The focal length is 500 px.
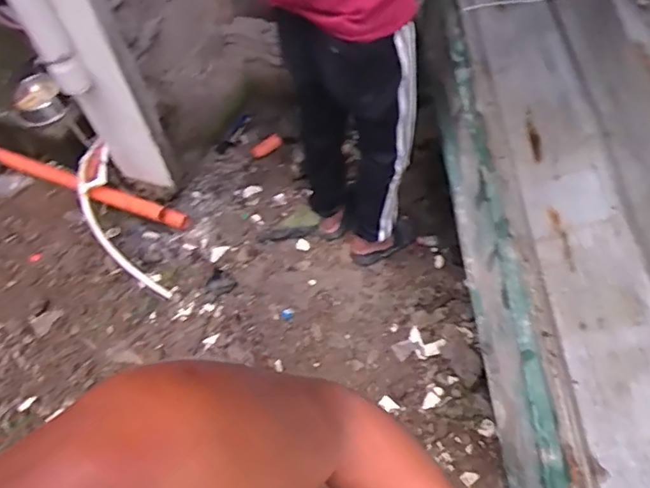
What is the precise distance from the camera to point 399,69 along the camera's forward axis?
1031 millimetres

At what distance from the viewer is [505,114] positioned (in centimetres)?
144.7

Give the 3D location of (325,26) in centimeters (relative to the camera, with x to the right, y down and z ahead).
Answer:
(0.1, -41.4, 96.1)

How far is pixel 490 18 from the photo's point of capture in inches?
64.24

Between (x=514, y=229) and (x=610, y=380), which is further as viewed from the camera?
(x=514, y=229)

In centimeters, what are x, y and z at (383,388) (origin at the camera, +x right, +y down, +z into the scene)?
(17.0, 41.7, 145.9)

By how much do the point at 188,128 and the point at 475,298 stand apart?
1268mm

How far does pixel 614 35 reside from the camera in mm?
1165

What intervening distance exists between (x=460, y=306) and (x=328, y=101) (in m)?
0.73

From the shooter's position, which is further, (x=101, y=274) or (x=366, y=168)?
(x=101, y=274)

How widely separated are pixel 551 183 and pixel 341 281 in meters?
0.67

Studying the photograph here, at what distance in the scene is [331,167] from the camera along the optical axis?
143.5 cm

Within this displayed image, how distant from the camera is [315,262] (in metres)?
1.63

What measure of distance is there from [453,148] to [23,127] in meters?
1.59

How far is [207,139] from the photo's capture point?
202.9 centimetres

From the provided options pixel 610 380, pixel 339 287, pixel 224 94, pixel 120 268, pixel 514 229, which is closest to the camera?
pixel 610 380

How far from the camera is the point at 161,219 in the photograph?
1.81 metres

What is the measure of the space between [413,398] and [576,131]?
2.797ft

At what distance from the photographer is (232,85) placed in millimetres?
2121

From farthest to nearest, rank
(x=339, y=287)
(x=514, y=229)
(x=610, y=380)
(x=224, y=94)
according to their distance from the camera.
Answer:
(x=224, y=94) → (x=339, y=287) → (x=514, y=229) → (x=610, y=380)

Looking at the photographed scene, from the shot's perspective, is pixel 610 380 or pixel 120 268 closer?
pixel 610 380

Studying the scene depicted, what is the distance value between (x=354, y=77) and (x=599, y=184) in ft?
2.24

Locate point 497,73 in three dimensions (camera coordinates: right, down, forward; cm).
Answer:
(53.6, -52.7, 156.2)
